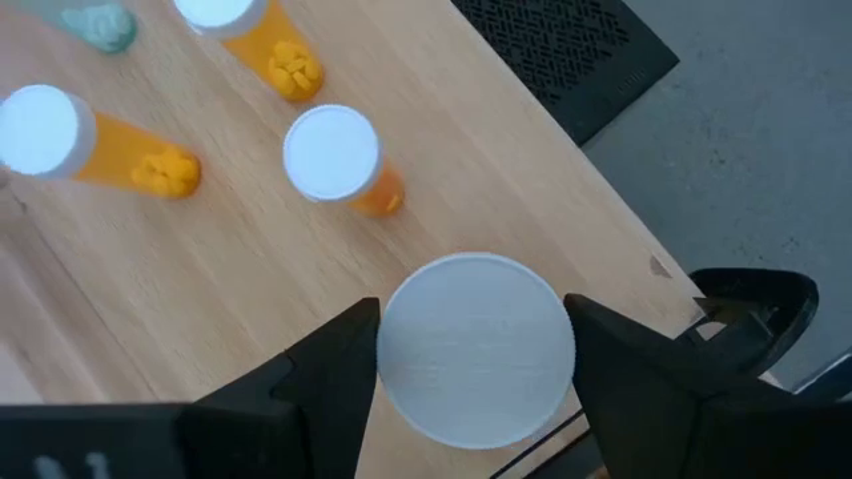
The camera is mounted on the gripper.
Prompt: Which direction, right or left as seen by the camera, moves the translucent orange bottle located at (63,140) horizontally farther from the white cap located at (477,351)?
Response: left

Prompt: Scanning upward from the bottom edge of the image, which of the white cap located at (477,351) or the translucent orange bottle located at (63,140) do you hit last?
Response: the translucent orange bottle

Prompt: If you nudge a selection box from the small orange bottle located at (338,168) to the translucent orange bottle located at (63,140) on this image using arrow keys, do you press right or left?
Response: left

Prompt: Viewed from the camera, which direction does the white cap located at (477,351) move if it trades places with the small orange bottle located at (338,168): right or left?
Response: left

